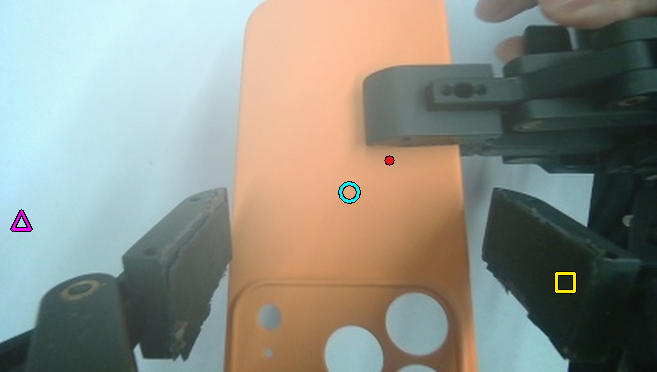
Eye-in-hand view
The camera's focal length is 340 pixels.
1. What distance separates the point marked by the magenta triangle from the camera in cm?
16.0
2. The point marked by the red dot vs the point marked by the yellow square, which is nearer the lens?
point marked by the yellow square
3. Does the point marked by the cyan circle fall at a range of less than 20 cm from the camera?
Yes
